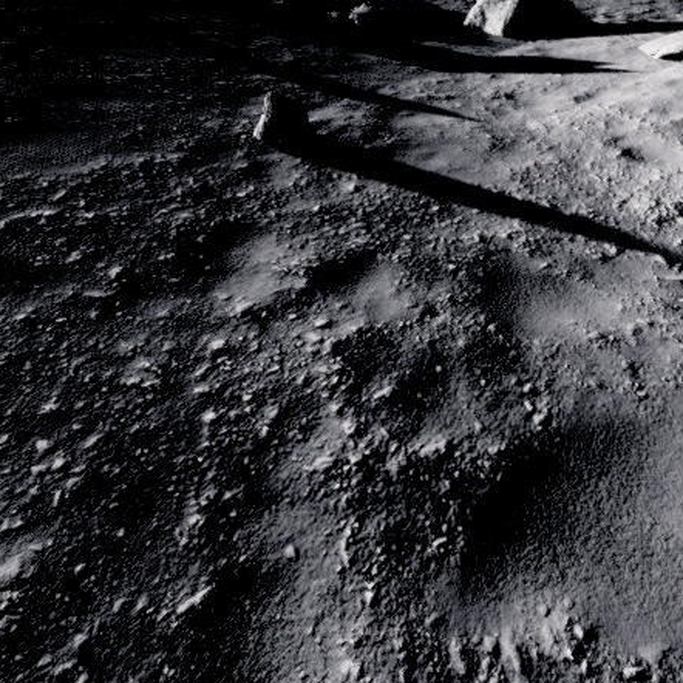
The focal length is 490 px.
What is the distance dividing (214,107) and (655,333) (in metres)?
5.67

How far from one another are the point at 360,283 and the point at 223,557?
2.04 metres

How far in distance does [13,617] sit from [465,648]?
5.40 feet

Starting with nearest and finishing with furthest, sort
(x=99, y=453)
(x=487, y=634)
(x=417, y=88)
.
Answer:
(x=487, y=634)
(x=99, y=453)
(x=417, y=88)

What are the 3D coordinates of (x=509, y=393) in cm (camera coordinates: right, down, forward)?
(94, 27, 287)

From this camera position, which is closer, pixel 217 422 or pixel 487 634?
pixel 487 634

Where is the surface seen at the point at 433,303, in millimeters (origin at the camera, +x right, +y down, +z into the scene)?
(635, -282, 3453)

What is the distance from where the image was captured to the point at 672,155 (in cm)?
524

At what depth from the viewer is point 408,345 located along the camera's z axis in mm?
3128

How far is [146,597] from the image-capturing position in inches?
79.0

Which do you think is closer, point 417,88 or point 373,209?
point 373,209

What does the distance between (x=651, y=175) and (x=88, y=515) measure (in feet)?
18.6

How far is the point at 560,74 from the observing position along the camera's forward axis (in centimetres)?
821

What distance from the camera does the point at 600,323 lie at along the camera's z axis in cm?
336

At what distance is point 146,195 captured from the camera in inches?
169

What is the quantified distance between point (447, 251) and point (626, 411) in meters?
1.75

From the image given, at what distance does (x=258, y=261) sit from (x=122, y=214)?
1327 millimetres

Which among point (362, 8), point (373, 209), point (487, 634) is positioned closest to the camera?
point (487, 634)

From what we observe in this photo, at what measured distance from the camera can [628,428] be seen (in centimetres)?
273

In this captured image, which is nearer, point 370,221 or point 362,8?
point 370,221

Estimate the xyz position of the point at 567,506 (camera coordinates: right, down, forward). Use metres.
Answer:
(1.02, 0.73, 2.38)

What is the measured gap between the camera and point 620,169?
205 inches

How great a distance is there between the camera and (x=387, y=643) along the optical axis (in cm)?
195
